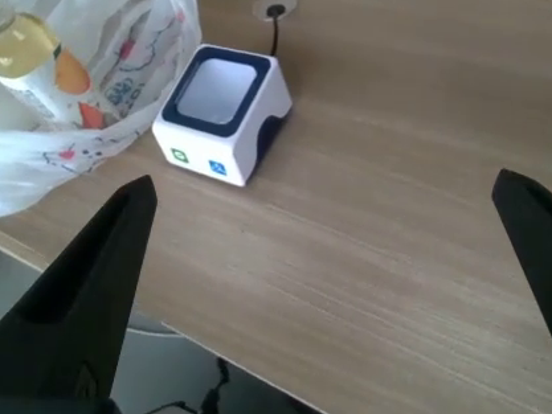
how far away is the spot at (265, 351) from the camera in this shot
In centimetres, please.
35.2 centimetres.
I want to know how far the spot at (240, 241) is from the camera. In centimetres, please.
41.2 centimetres.
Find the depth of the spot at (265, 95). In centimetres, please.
42.4 centimetres.
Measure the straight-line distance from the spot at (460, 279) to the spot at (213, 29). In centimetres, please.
46.6 centimetres.
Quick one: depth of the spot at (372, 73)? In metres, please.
0.514 metres.
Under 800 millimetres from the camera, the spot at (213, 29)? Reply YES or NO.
YES.
